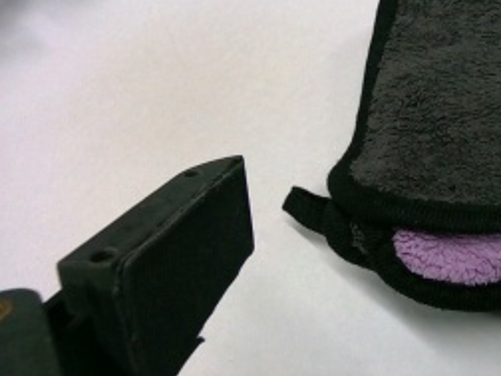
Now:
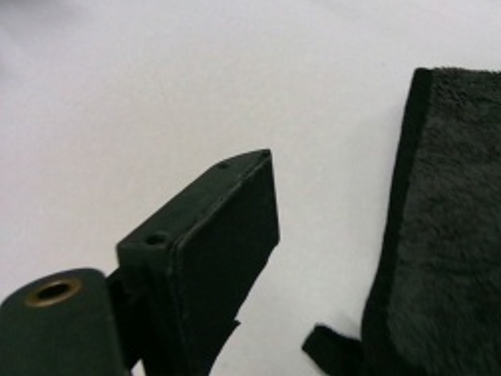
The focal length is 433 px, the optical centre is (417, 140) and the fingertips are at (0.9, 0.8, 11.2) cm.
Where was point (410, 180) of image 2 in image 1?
[380, 66]
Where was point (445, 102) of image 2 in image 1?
[413, 2]
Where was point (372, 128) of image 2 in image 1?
[355, 43]
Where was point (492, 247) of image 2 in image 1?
[450, 107]
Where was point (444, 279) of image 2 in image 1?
[407, 137]
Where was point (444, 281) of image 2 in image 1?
[407, 139]
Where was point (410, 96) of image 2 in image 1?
[381, 1]
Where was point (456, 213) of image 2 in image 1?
[419, 84]
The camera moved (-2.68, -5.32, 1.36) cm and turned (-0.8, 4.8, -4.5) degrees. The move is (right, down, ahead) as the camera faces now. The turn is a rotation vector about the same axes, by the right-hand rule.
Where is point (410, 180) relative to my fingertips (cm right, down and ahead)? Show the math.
Match in image 1: (380, 66)
Lens distortion: small
Corrected for the turn = (380, 66) rotated by (0.8, -4.8, 4.5) degrees = (349, 55)
Parallax in y = 55 - 180 = -125 px
Pixels from centre = 55 - 140 = -85 px
Depth = (focal length × move down - pixels from centre × move ahead) / parallax = (433 × (-5.32) - (-85) × 1.36) / (-125) = (-2303.56 - (-115.6)) / (-125) = -2187.96 / (-125) = 17.5 cm
Right of the camera = (x - centre x) × depth / focal length = (410 - 417) × 17.5 / 433 = -0.3 cm
Down from the camera = (y - centre y) × depth / focal length = (180 - 140) × 17.5 / 433 = 1.6 cm
From the fingertips = (right, down, depth) - fingertips = (-0.3, 1.6, 17.5) - (0.9, 0.8, 11.2) = (-1.2, 0.8, 6.3) cm
Between the fingers? no
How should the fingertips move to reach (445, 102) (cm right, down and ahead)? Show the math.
Match in image 1: (413, 2)
Lens distortion: small
Corrected for the turn = (413, 2) rotated by (0.8, -4.8, 4.5) degrees = (388, -6)
Parallax in y = -6 - 102 = -108 px
Pixels from centre = -6 - 140 = -146 px
Depth = (focal length × move down - pixels from centre × move ahead) / parallax = (433 × (-5.32) - (-146) × 1.36) / (-108) = (-2303.56 - (-198.56)) / (-108) = -2105 / (-108) = 19.5 cm
Right of the camera = (x - centre x) × depth / focal length = (445 - 417) × 19.5 / 433 = 1.3 cm
Down from the camera = (y - centre y) × depth / focal length = (102 - 140) × 19.5 / 433 = -1.7 cm
From the fingertips = (right, down, depth) - fingertips = (1.3, -1.7, 19.5) - (0.9, 0.8, 11.2) = (0.4, -2.5, 8.3) cm
Between the fingers? no
